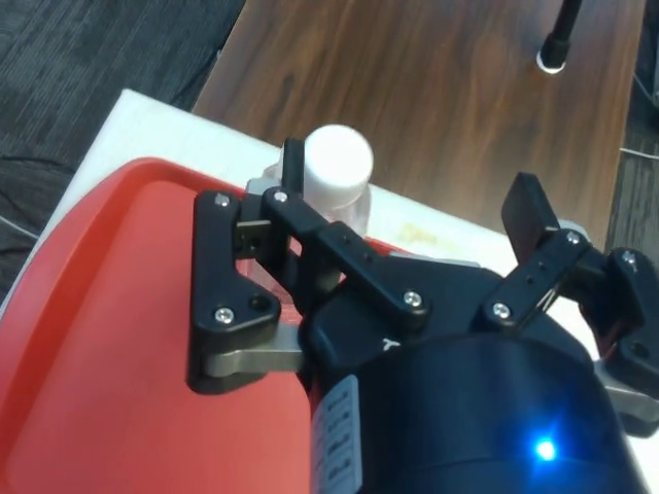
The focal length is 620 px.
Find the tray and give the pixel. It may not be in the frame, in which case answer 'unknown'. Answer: (104, 339)
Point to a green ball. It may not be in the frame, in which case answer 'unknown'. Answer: unknown
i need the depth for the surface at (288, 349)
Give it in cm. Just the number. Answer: 15.0
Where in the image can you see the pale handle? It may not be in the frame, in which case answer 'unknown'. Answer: unknown
